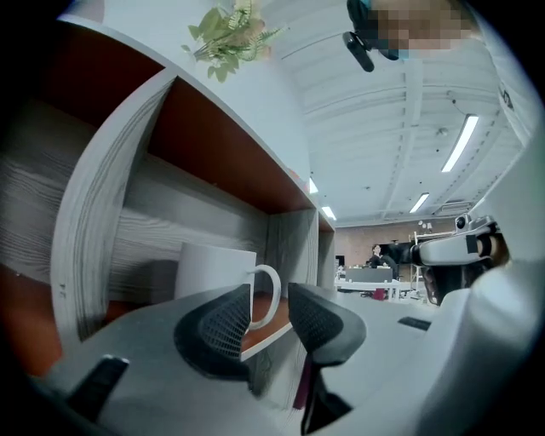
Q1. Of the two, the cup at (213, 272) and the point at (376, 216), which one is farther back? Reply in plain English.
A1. My answer is the point at (376, 216).

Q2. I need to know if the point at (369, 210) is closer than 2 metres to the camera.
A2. no

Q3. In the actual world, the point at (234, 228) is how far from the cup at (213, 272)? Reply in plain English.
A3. Estimated: 0.164 metres.

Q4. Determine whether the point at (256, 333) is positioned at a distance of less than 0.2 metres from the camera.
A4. yes

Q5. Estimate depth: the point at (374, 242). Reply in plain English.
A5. Roughly 4.418 metres.

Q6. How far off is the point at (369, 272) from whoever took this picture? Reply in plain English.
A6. It's roughly 1.925 metres from the lens.

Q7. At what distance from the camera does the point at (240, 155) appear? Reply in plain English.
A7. Close to 0.146 metres.

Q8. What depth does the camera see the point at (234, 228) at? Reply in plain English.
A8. It's 0.259 metres away.

